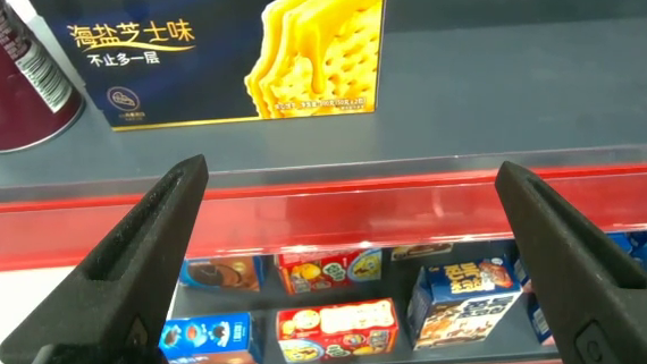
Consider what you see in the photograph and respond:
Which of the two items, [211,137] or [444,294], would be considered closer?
[211,137]

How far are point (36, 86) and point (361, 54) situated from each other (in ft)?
0.598

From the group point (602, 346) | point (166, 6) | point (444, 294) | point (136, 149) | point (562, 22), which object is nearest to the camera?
point (602, 346)

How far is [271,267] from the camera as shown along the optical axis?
597 millimetres

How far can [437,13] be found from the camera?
302 millimetres

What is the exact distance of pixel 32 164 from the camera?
0.691ft

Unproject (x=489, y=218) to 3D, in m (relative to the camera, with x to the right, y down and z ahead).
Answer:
(0.093, 0.020, 0.208)

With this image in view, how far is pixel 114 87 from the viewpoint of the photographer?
0.673 ft

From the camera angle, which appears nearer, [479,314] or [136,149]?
[136,149]

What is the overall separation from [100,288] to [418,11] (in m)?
0.305

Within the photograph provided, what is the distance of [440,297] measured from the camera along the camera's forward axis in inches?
16.21

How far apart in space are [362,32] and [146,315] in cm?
16.3

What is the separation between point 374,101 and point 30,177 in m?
0.199

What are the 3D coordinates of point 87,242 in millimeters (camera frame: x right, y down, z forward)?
(-133, 34, 207)

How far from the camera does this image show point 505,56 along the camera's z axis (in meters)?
0.263

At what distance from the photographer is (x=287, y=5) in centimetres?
17.8

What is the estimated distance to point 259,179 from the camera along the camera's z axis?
0.203 metres
